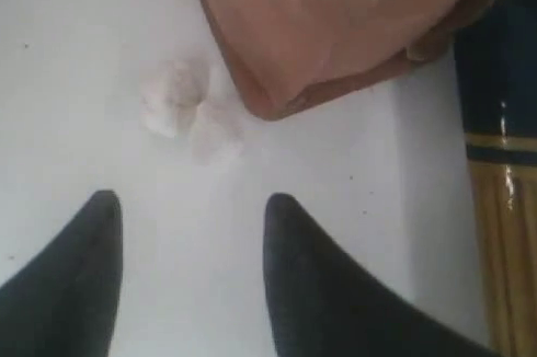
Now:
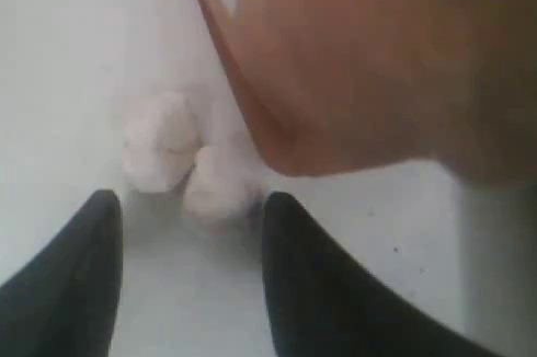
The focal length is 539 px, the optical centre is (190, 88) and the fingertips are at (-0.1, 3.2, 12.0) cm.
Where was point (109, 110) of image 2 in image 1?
[130, 77]
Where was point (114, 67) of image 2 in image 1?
[133, 44]
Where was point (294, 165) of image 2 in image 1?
[271, 112]
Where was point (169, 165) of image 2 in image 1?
[178, 117]
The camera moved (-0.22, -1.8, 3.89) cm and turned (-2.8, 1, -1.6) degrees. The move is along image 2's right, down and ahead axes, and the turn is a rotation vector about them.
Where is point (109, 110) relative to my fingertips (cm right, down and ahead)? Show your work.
Match in image 1: (130, 77)
Lens distortion: small
With the camera's turn undone = (130, 77) rotated by (2.8, -1, 1.6) degrees = (121, 49)
Disparity in y = 49 - 110 = -61 px
Pixels from centre = 49 - 88 = -39 px
Depth = (focal length * move down - pixels from centre * move ahead) / disparity = (539 * (-1.8) - (-39) * 3.89) / (-61) = (-970.2 - (-151.71)) / (-61) = -818.49 / (-61) = 13.4 cm
Right of the camera = (x - centre x) * depth / focal length = (109 - 190) * 13.4 / 539 = -2.0 cm
Down from the camera = (y - centre y) * depth / focal length = (110 - 88) * 13.4 / 539 = 0.5 cm
From the fingertips = (right, down, depth) - fingertips = (-2.0, 0.5, 13.4) - (-0.1, 3.2, 12.0) = (-1.9, -2.7, 1.4) cm
Between the fingers? no
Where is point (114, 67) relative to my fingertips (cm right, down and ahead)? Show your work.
Match in image 1: (133, 44)
Lens distortion: small
With the camera's turn undone = (133, 44) rotated by (2.8, -1, 1.6) degrees = (125, 16)
Disparity in y = 16 - 67 = -51 px
Pixels from centre = 16 - 88 = -72 px
Depth = (focal length * move down - pixels from centre * move ahead) / disparity = (539 * (-1.8) - (-72) * 3.89) / (-51) = (-970.2 - (-280.08)) / (-51) = -690.12 / (-51) = 13.5 cm
Right of the camera = (x - centre x) * depth / focal length = (114 - 190) * 13.5 / 539 = -1.9 cm
Down from the camera = (y - centre y) * depth / focal length = (67 - 88) * 13.5 / 539 = -0.5 cm
From the fingertips = (right, down, depth) - fingertips = (-1.9, -0.5, 13.5) - (-0.1, 3.2, 12.0) = (-1.8, -3.7, 1.5) cm
Between the fingers? no
